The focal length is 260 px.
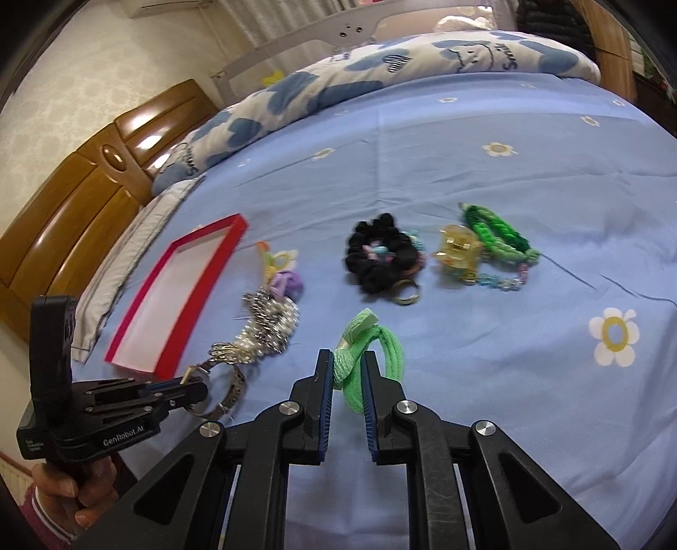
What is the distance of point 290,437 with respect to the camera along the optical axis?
0.217ft

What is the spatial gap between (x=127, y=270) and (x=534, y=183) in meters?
0.893

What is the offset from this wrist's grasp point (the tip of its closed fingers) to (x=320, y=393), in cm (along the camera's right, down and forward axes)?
(-0.9, -0.1, -4.4)

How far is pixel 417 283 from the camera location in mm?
202

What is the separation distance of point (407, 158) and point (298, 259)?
0.728 ft

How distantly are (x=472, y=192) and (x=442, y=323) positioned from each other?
0.168 meters

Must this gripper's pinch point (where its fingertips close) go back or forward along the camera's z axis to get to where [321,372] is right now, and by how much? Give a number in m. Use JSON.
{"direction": "back", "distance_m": 0.032}

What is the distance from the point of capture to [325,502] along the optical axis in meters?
0.116

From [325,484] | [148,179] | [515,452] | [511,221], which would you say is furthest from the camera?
[148,179]

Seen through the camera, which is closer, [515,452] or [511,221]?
[515,452]

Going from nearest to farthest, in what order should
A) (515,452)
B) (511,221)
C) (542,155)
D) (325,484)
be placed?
(515,452), (325,484), (511,221), (542,155)

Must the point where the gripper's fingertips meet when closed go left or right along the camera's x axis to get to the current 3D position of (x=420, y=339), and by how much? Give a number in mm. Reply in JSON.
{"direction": "right", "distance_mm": 51}

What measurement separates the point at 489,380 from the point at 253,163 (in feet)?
2.411

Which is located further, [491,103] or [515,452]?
[491,103]

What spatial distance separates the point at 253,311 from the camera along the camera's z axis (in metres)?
0.237

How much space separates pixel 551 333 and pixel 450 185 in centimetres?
20.4

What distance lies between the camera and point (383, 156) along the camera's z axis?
0.367 m

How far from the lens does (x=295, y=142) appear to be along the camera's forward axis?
1.967ft

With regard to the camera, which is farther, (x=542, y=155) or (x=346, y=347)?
(x=542, y=155)

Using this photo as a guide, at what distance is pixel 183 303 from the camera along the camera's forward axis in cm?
33.0

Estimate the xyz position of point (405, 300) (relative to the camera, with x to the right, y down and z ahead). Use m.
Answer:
(0.047, 0.007, 0.194)

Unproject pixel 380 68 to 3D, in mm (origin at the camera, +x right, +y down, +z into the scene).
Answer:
(115, -713, 605)

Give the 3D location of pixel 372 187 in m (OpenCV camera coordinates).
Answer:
(0.038, -0.136, 0.322)

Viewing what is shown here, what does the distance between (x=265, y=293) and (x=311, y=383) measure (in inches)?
6.71

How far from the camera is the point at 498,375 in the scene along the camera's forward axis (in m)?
0.132

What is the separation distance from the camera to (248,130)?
77.6 cm

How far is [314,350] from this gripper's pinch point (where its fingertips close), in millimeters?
75
